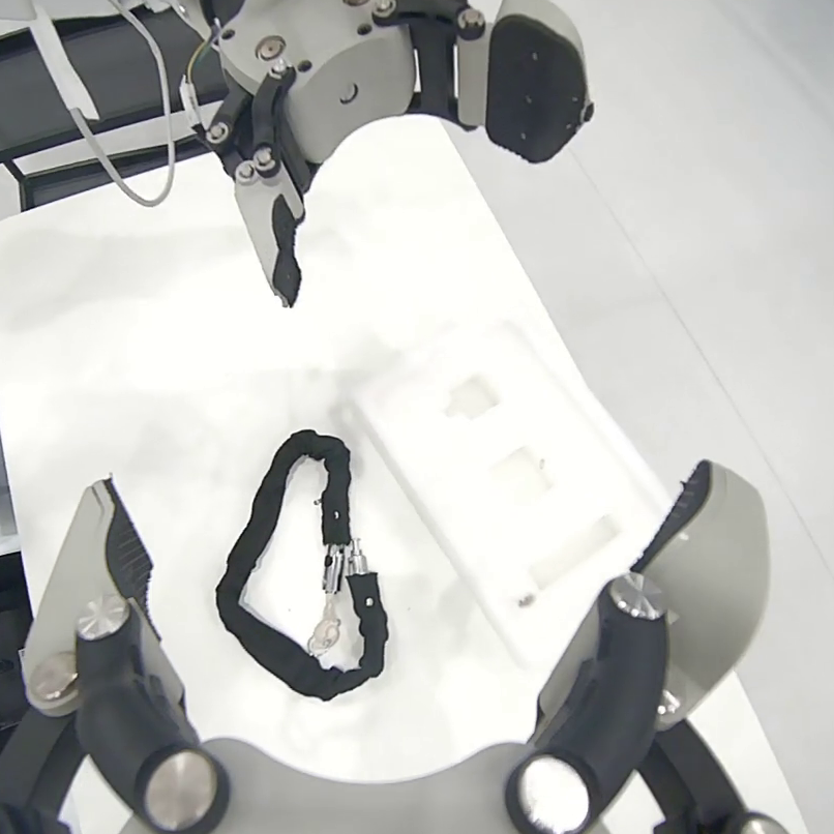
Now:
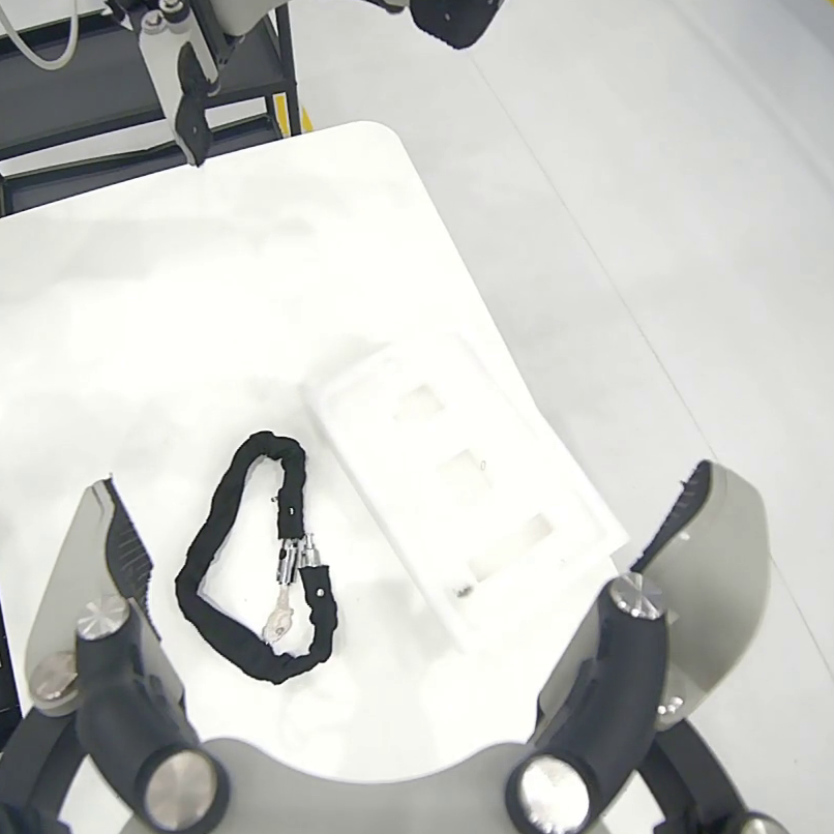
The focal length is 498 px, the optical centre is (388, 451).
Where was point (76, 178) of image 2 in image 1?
[97, 174]
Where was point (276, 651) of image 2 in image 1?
[324, 664]
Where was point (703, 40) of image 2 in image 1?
[734, 18]
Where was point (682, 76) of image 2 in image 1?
[714, 55]
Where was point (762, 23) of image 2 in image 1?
[794, 0]
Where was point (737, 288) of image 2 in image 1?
[778, 273]
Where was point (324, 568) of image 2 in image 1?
[372, 575]
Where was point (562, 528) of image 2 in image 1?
[628, 531]
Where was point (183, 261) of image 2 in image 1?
[215, 251]
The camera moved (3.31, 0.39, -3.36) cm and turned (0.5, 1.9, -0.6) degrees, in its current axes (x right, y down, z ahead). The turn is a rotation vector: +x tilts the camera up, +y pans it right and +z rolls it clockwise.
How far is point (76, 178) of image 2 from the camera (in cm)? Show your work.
Match in image 1: (97, 174)
Lens distortion: too large to triangulate
Depth: about 118.6 cm
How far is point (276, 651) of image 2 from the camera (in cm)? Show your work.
Match in image 1: (324, 664)
Lens distortion: small
Corrected for the turn = (324, 664) rotated by (-0.5, -1.9, 0.6) degrees = (305, 669)
Parallax in x = 305 - 276 = 29 px
Pixels from centre = 305 - 388 = -83 px
Depth = (focal length * move right - pixels from centre * move ahead) / parallax = (498 * 3.31 - (-83) * (-3.36)) / 29 = (1648.38 - 278.88) / 29 = 1369.5 / 29 = 47.2 cm
